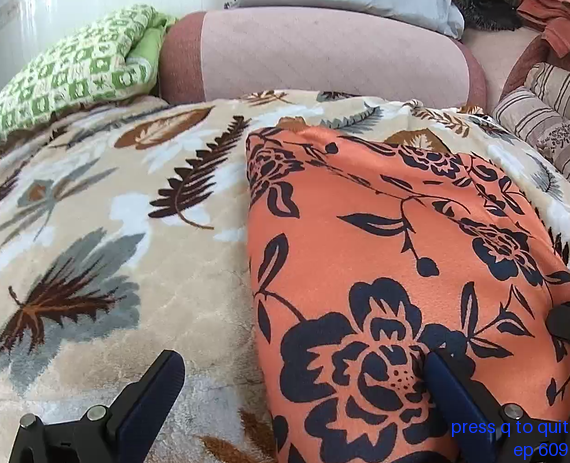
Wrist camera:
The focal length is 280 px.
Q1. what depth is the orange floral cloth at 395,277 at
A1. 111 mm

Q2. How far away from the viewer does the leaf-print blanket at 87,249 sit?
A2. 190 mm

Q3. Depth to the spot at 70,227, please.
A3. 211 mm

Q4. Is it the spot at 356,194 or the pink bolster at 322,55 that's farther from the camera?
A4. the pink bolster at 322,55

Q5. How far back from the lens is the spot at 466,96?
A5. 550 mm

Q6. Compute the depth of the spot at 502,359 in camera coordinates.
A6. 86 mm

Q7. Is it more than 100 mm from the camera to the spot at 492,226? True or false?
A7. true

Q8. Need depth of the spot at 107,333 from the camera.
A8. 137 mm

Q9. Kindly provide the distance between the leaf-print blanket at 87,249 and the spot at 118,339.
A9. 97 mm

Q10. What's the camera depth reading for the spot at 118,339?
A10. 135 mm

